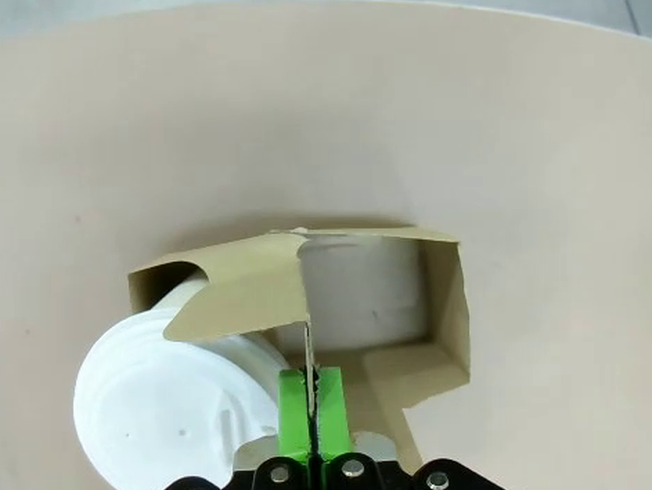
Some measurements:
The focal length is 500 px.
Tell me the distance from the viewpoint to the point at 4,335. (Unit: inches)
13.0 in
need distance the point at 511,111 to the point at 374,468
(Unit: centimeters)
31.8 cm
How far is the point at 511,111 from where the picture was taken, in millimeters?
350 mm
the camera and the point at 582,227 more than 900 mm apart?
No
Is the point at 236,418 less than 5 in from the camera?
No
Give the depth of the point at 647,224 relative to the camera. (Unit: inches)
14.4 in
